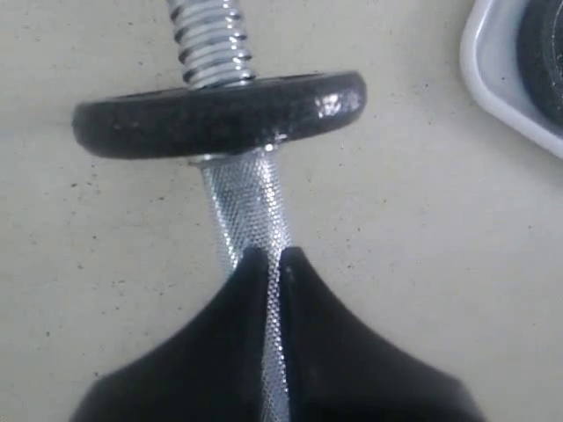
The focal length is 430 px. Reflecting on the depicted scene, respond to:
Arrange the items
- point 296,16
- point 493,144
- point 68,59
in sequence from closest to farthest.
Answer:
point 68,59, point 296,16, point 493,144

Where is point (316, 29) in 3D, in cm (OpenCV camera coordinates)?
(1.7, -7.4, 20.0)

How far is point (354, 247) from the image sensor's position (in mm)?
198

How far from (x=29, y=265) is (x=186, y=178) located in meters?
0.068

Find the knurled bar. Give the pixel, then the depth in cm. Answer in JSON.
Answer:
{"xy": [242, 198], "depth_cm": 12.5}

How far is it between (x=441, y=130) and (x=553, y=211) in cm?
8.0

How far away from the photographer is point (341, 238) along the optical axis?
0.196m

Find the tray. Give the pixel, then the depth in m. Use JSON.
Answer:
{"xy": [493, 66], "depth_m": 0.220}

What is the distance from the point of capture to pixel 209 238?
0.185m

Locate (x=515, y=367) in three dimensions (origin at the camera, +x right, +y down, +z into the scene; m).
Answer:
(0.120, 0.090, 0.222)

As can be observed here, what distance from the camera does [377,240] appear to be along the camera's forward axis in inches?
7.93

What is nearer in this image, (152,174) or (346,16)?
(152,174)

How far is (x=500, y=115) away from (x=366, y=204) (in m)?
0.086

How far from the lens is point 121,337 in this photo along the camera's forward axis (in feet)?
0.579

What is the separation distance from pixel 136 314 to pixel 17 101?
9.5cm

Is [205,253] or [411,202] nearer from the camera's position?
[205,253]

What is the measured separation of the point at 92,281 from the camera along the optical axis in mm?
174

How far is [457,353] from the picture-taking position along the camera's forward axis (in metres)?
0.214

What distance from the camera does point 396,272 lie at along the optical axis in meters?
0.204
